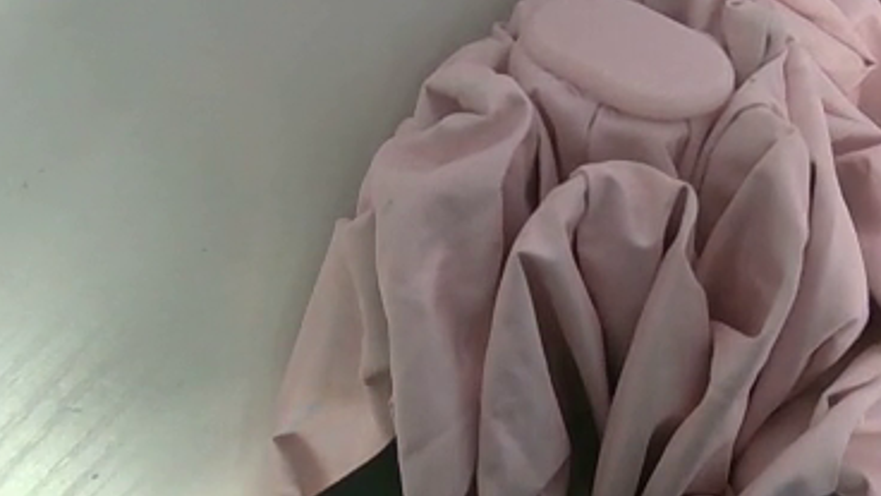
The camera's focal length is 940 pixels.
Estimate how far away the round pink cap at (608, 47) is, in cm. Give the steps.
Physical size ≈ 2.5 cm
Edges: (536, 12), (722, 102)
Size in the image = sqrt((722 - 536)^2 + (102 - 12)^2) = 207 px
Distance = focal length * physical size / size in the image = 940 * 2.5 / 207 = 11.4 cm
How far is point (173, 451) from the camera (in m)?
0.147
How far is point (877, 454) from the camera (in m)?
0.116
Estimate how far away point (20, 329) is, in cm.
11.6
